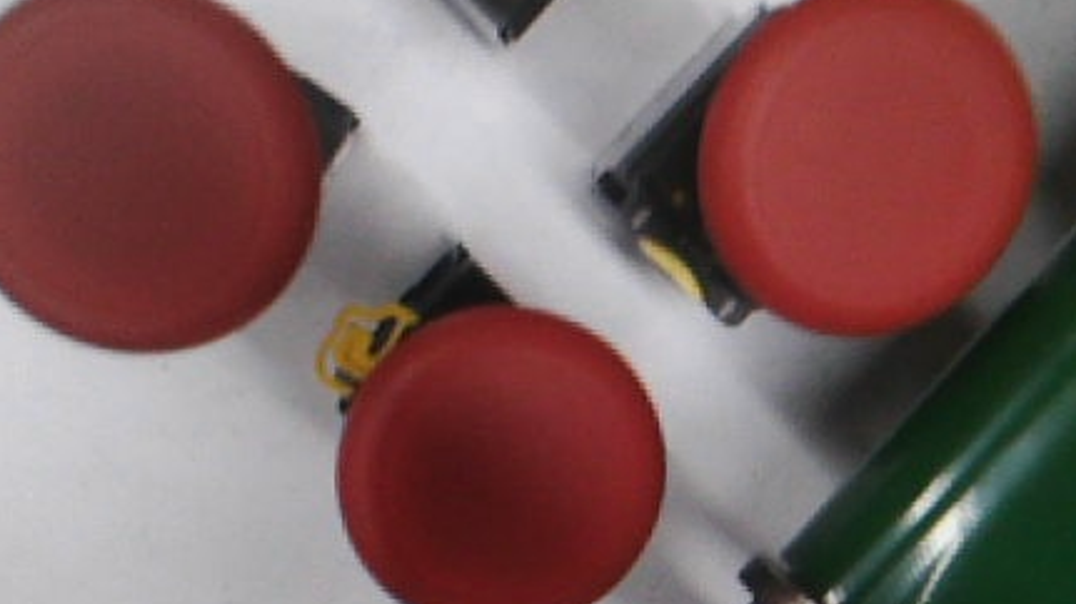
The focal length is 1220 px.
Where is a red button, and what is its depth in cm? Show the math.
Position in the image: (133, 163)
Opposite edges: (5, 290), (258, 37)
Size in pixels = √((258 − 5)² + (290 − 37)²) = 358 px
True size ≈ 3.7 cm
Distance = focal length × true size / size in pixels = 1220 × 3.7 / 358 = 12.6 cm
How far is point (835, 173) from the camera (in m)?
0.136
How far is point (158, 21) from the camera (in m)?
0.125
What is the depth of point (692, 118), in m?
0.173
